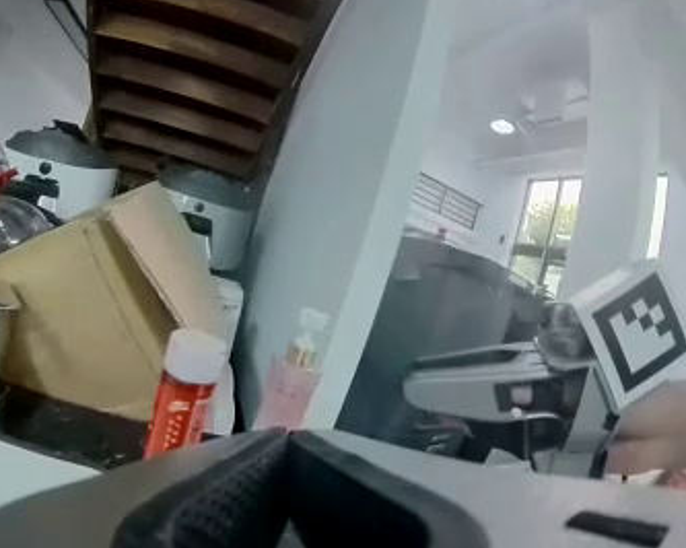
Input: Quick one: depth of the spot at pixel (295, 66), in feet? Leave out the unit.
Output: 5.4
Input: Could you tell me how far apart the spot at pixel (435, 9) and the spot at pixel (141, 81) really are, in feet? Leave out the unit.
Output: 6.0
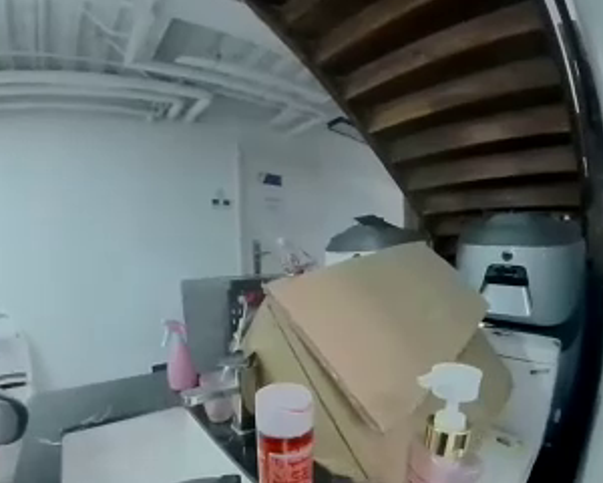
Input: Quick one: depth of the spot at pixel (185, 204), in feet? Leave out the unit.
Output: 8.7
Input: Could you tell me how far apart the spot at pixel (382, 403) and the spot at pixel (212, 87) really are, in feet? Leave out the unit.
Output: 9.0
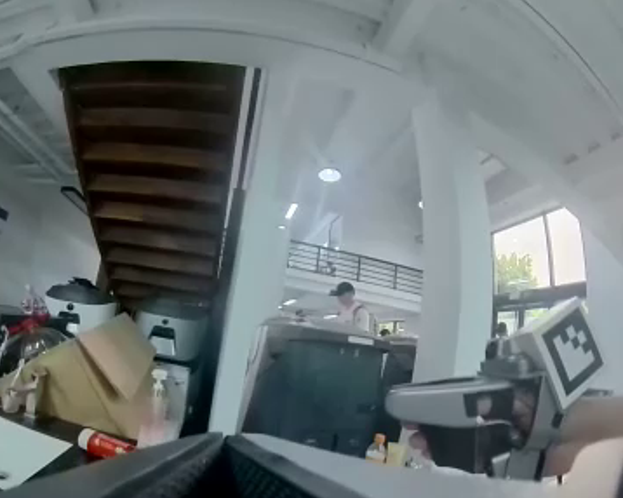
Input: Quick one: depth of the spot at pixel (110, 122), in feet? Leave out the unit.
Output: 4.9
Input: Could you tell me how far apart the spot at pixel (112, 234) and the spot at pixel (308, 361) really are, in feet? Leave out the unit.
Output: 7.6
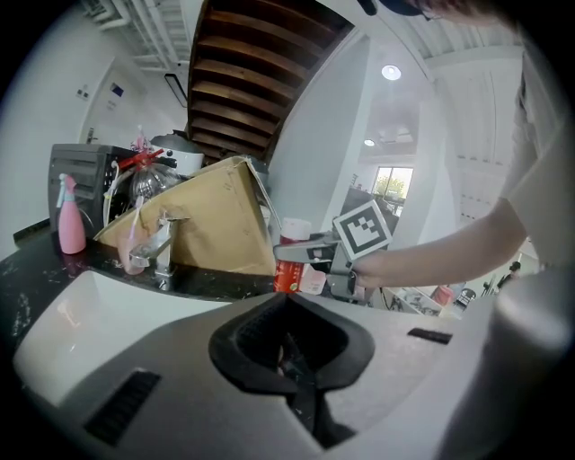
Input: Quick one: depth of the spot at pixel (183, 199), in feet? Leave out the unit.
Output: 0.9
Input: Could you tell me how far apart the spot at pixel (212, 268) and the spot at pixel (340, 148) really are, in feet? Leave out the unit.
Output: 2.8
